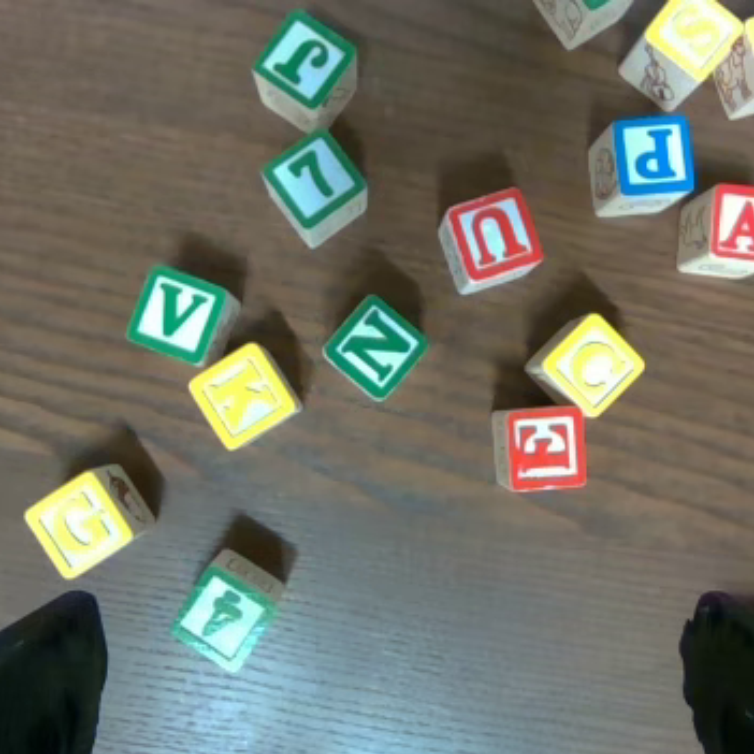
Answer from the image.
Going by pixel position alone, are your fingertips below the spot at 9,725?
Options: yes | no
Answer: no
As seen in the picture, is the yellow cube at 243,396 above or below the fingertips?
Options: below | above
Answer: above
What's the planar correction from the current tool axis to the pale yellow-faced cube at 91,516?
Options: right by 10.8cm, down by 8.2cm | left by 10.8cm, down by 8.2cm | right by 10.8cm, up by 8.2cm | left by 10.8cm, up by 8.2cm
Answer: left by 10.8cm, down by 8.2cm
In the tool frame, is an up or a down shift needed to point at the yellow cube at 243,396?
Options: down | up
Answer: down
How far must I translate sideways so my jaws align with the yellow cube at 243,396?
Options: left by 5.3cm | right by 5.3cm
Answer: left by 5.3cm
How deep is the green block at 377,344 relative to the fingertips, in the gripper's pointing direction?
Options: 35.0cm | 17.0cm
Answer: 17.0cm
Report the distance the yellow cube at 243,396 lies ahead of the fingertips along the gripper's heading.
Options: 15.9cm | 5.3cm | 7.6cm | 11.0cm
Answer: 15.9cm
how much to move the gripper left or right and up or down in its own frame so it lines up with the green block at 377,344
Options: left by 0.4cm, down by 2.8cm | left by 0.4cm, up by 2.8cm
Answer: left by 0.4cm, down by 2.8cm
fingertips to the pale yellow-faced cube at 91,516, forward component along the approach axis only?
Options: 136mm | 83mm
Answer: 136mm
